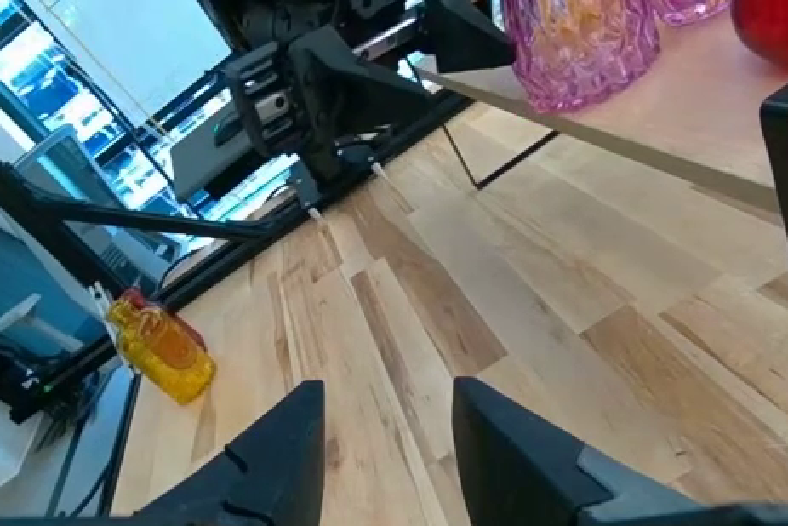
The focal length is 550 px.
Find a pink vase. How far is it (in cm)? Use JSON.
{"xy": [586, 40], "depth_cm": 26.5}
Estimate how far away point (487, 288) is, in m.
0.459
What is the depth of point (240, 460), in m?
0.071
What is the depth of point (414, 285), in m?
0.524
